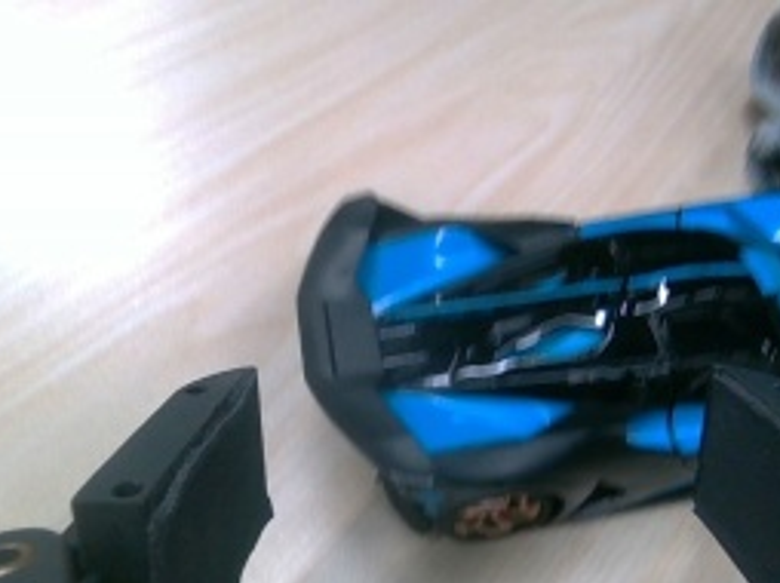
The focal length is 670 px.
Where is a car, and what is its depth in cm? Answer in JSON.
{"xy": [520, 339], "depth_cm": 12.6}
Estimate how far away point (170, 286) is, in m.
0.169
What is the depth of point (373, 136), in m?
0.208
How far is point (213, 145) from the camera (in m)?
0.202
